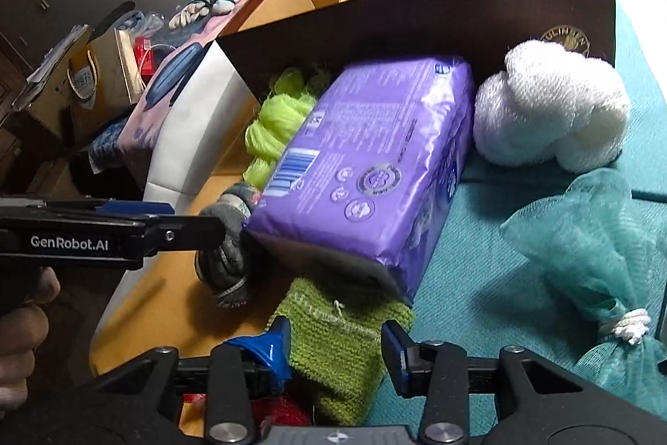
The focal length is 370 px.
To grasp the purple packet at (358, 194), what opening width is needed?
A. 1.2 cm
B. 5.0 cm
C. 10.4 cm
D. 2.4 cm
C. 10.4 cm
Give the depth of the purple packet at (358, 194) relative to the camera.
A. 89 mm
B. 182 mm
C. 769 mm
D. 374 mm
B. 182 mm
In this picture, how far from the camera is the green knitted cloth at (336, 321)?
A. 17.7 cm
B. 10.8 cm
A. 17.7 cm
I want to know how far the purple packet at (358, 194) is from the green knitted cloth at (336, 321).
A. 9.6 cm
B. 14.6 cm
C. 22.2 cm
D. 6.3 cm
D. 6.3 cm
